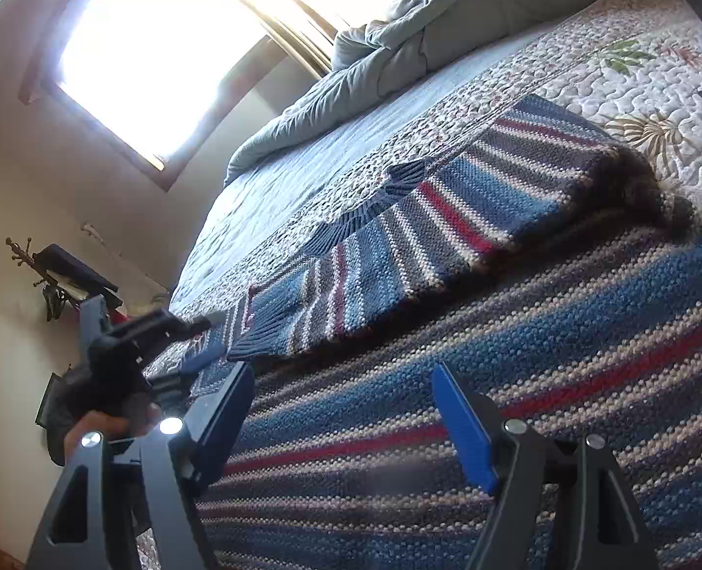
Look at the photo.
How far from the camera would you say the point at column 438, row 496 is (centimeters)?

about 11.6 centimetres

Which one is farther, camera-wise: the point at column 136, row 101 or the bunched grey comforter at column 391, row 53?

the point at column 136, row 101

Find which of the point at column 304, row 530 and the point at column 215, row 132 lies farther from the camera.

the point at column 215, row 132

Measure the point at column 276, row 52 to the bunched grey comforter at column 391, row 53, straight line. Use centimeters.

about 127.9 centimetres

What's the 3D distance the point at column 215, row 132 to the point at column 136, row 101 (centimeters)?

about 73.9 centimetres

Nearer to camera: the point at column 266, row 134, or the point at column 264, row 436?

the point at column 264, row 436

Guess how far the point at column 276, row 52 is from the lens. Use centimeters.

about 133.5 centimetres

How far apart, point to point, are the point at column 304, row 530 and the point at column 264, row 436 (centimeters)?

about 10.1 centimetres

